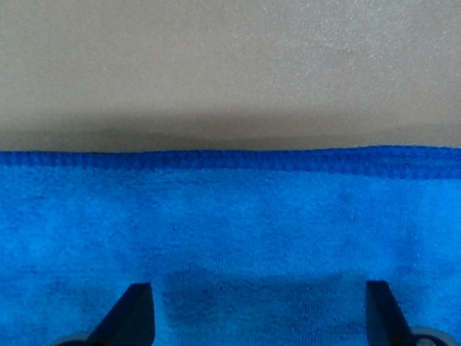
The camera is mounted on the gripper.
Distance of the towel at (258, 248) from the gripper fingertips? Tell me briefly.
Answer:
2.5 cm, roughly.
